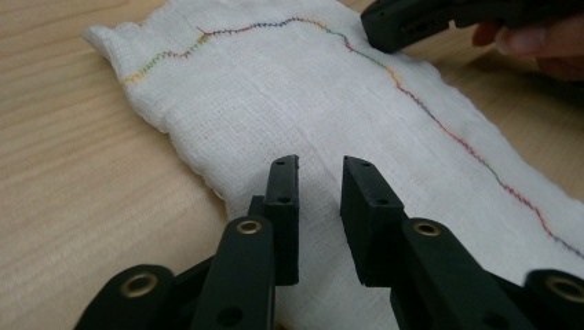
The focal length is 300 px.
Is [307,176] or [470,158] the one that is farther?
[470,158]

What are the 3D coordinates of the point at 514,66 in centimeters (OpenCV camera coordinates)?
(15.8, -7.0, 21.1)

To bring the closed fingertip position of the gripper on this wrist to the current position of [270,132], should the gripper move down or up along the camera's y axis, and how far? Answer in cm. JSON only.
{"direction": "up", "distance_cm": 1.9}

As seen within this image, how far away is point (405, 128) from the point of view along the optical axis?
13.6cm

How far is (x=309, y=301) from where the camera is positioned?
3.33 inches

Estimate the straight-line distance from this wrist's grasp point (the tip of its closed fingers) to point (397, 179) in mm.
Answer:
31

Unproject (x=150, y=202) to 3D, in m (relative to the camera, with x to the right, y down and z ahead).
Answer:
(-0.051, 0.013, 0.106)

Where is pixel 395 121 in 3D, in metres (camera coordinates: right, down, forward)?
(0.047, -0.020, 0.137)

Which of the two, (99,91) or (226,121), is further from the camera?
(99,91)

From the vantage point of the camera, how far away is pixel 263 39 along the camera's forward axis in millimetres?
144

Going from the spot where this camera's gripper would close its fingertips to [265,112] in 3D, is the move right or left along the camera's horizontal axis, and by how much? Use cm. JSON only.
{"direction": "left", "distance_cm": 2.0}

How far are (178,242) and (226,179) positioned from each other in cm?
2.9

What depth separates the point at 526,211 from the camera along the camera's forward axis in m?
0.126

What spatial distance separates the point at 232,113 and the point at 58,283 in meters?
0.074

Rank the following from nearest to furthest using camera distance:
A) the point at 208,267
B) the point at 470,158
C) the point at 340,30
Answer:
the point at 208,267
the point at 470,158
the point at 340,30

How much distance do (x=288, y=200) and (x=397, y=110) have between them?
9.6 centimetres

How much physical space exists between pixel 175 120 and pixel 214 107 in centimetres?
1.4

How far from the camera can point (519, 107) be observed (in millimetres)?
187

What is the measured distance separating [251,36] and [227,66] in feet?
0.093

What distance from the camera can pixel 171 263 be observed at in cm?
9.7

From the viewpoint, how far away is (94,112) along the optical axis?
0.390 ft

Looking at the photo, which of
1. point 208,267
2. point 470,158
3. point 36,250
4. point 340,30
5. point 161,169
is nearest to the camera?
point 208,267

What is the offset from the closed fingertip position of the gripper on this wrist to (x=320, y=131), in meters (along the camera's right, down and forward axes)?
(0.001, -0.021, 0.002)

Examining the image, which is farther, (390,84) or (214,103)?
(390,84)

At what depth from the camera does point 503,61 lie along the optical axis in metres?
0.211

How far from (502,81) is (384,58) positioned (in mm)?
92

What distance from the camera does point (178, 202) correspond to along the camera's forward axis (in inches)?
4.29
